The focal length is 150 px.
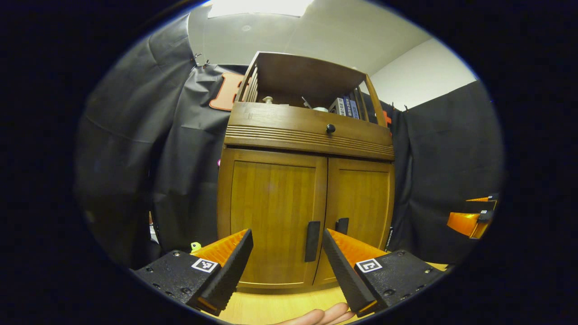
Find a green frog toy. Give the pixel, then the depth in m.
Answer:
[195, 246], 0.338 m

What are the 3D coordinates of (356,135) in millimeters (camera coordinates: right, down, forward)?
(197, -97, 384)

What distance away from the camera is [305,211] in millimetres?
329

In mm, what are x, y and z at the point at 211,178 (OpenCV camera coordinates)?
(-375, 73, 621)

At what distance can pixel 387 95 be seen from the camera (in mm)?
1194

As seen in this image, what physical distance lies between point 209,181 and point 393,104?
165.0cm

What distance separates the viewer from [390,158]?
0.390 m

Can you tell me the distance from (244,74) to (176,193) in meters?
0.900

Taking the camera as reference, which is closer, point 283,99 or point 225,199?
point 225,199

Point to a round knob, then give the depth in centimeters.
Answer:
[330, 128], 35.1 centimeters

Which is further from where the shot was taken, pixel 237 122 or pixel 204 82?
pixel 204 82

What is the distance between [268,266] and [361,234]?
0.278 meters

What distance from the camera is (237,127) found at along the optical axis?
1.073ft

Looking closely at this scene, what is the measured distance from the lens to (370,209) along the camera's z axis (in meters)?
0.358

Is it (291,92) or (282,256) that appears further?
(291,92)

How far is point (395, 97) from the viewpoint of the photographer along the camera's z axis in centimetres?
108.3

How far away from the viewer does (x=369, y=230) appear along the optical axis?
0.346 meters

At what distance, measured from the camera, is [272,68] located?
1.914 feet

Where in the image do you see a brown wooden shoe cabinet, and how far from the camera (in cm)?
(307, 135), 35.4 cm

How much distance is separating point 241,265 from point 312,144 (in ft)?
1.042
